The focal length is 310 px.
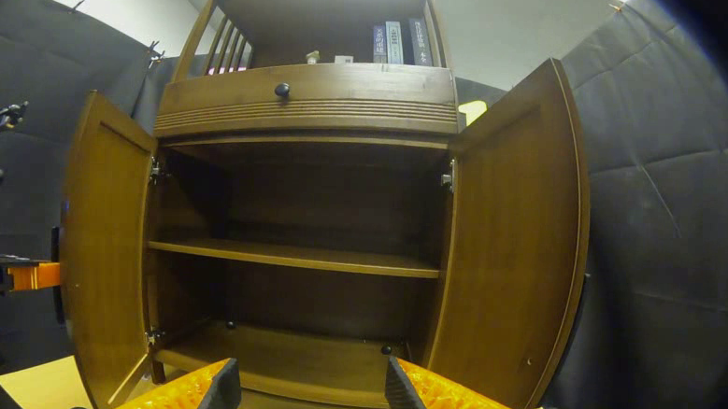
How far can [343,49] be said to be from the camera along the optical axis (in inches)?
32.61

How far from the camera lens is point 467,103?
1.37 metres

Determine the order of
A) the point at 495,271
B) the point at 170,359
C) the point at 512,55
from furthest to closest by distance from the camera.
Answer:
the point at 512,55
the point at 170,359
the point at 495,271

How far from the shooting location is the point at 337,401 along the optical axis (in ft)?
1.26

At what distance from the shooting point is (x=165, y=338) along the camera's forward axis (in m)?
0.44

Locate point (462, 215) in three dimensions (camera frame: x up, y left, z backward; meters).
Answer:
(-0.014, -0.133, -0.390)

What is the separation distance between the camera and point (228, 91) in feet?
1.48

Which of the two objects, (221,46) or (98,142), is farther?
(221,46)

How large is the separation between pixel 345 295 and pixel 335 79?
1.838 ft

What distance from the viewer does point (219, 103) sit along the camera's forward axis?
44.5 cm

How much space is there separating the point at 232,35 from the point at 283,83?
0.62 m

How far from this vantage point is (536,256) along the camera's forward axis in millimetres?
195

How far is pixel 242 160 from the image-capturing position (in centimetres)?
60.4

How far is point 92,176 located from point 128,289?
0.729ft

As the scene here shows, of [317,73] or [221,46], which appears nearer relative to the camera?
[317,73]

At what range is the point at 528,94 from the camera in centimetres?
21.2

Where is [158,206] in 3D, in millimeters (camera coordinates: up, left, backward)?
(5, 373, -455)

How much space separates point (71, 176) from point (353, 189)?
1.943 feet

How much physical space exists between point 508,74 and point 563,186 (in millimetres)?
1686

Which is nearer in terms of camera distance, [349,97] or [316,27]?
[349,97]

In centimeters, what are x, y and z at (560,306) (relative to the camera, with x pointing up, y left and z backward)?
(-6.7, -12.9, -15.1)

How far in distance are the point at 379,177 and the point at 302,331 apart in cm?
49.0

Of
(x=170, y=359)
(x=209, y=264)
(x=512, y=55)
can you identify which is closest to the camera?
(x=170, y=359)
